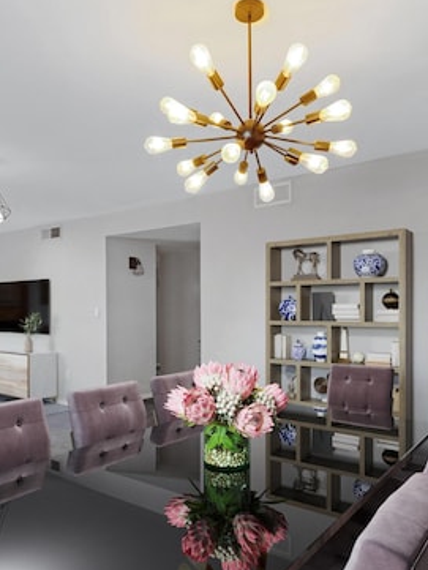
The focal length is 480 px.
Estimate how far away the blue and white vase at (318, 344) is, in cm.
392.8
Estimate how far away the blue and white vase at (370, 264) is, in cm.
372.8
